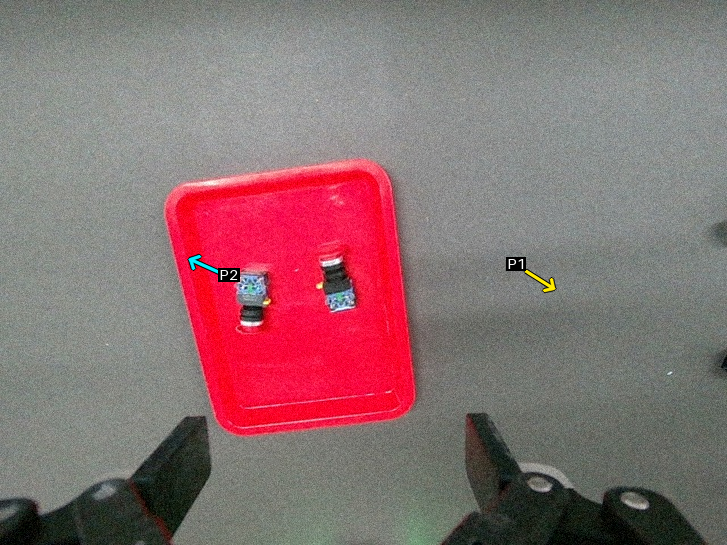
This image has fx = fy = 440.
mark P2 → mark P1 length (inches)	17.9
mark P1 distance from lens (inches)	22.1
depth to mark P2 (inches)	20.9
